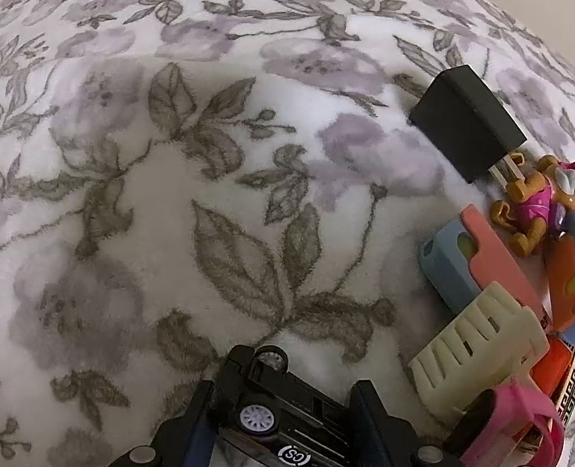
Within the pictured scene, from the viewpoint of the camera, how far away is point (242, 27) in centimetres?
20.3

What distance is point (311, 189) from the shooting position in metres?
0.155

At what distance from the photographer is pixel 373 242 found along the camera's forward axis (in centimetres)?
14.8

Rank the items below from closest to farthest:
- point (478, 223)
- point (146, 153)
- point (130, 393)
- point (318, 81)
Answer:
point (130, 393)
point (478, 223)
point (146, 153)
point (318, 81)

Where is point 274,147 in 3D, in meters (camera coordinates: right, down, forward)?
(-0.006, -0.042, 0.162)

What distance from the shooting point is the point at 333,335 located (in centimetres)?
13.0

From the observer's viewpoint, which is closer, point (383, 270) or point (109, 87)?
point (383, 270)

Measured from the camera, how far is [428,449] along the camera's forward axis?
2.73 inches

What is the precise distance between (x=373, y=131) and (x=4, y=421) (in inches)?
9.06

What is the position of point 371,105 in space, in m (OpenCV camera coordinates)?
(0.046, -0.073, 0.180)

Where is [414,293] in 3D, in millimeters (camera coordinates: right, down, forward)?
(55, 24, 140)

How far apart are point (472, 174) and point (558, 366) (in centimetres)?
10.4

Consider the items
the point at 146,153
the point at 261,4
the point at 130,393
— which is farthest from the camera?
the point at 261,4

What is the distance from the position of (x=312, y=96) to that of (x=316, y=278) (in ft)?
0.327

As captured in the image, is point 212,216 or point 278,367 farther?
point 212,216

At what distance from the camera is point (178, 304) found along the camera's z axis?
12.9cm

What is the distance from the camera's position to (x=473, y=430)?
91mm

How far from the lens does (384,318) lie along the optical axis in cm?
13.5

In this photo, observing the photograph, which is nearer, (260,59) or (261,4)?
(260,59)

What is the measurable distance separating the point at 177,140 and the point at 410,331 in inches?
5.42

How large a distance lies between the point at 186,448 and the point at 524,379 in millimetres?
120

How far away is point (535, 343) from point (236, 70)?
18.9 cm

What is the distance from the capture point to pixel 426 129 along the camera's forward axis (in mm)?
172
